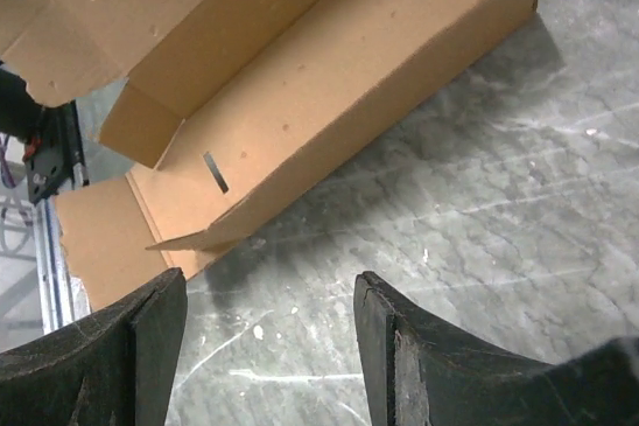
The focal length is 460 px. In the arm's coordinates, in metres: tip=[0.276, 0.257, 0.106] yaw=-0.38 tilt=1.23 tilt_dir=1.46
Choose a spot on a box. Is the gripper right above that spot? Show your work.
Box: pixel (416, 12)
Going straight down, the gripper lands at: (399, 298)
Offset right in the picture ≈ 0.025 m
Offset up in the picture ≈ 0.145 m
Picture right, in the arm's axes = (cos(yaw), sin(yaw)) = (cos(-0.38), sin(-0.38)) = (0.929, -0.371)
Picture up, in the arm's axes = (-sin(yaw), cos(yaw)) = (0.371, 0.929)
Move = offset right × picture right + offset up × picture up = 0.025 × (0.929, -0.371) + 0.145 × (0.371, 0.929) = (0.077, 0.125) m
New position = tip + move = (0.276, 0.257) + (0.077, 0.125) = (0.353, 0.382) m
Distance to move = √(0.077² + 0.125²) = 0.147 m
Lined up (within 0.02 m)? 0.147 ≥ 0.02, so no
